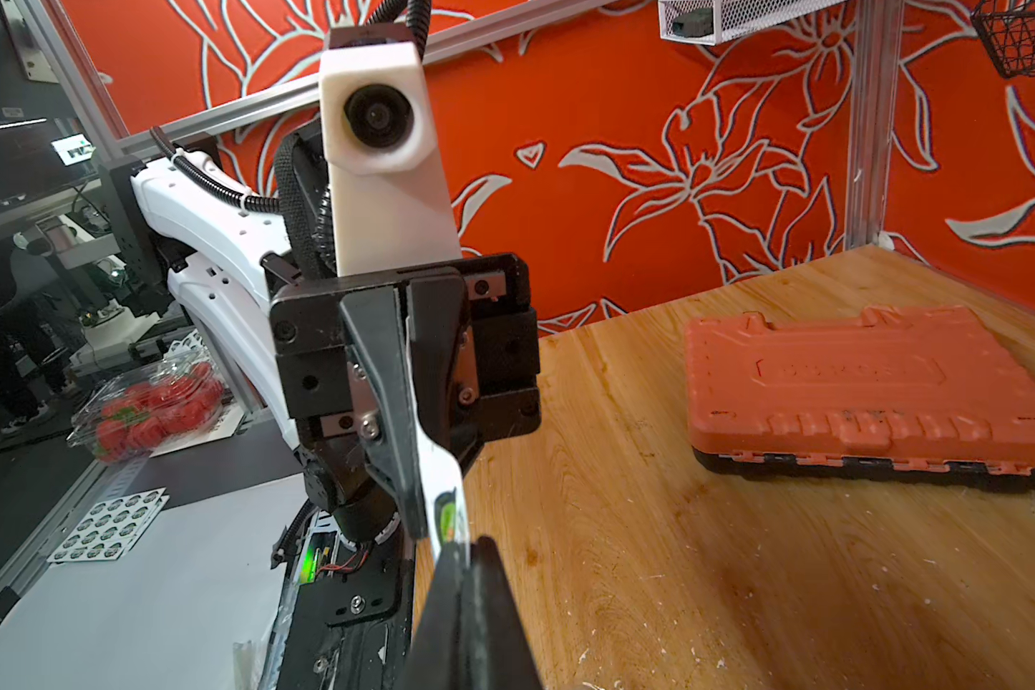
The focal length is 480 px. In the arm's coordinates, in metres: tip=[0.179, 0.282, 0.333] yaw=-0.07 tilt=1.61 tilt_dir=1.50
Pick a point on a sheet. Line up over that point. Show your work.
Sheet: at (443, 497)
Going straight down, the gripper lands: below the picture
Error right in the picture: about -0.005 m
Error up in the picture: about 0.013 m
Picture right, in the arm's axes = (cos(yaw), sin(yaw)) = (cos(-0.07), sin(-0.07)) = (0.998, -0.070)
Picture up, in the arm's axes = (-sin(yaw), cos(yaw)) = (0.070, 0.998)
Move = error right * picture right + error up * picture up = -0.005 * (0.998, -0.070) + 0.013 * (0.070, 0.998) = (-0.004, 0.013) m
Target = tip + move = (0.179, 0.282) + (-0.004, 0.013) = (0.175, 0.295) m
Length of the move = sqrt((-0.004)^2 + 0.013^2) = 0.014 m
Lined up before moving (within 0.02 m)? 0.014 < 0.02, so yes
